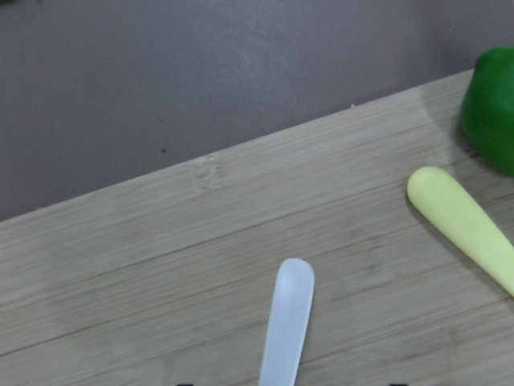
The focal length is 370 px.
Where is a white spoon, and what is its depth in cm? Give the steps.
Location: (293, 293)
Edges: (269, 320), (306, 327)
Size in the image = √((306 - 269)² + (327 - 320)²) = 38 px
Actual size ≈ 1.7 cm
Depth = focal length · actual size / size in the image = 370 · 1.7 / 38 = 16.6 cm
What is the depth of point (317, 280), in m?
0.176
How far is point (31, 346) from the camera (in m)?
0.179
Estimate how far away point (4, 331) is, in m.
0.180
